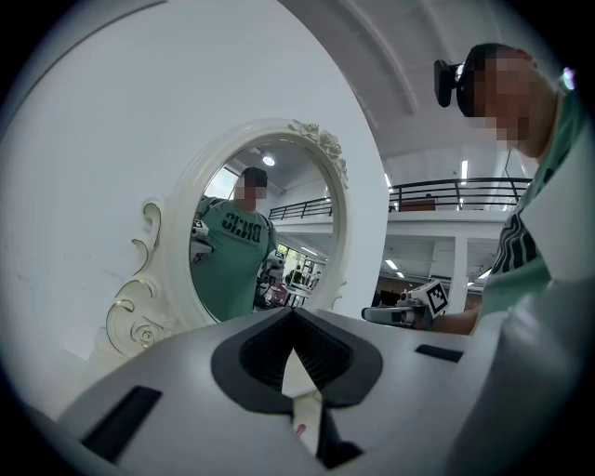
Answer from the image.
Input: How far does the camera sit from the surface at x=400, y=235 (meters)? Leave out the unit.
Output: 2.547
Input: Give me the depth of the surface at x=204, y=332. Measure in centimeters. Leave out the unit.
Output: 6.1
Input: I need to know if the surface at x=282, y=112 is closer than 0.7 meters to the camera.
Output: yes
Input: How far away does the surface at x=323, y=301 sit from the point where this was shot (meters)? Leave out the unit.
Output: 0.452
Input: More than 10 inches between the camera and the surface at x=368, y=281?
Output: yes
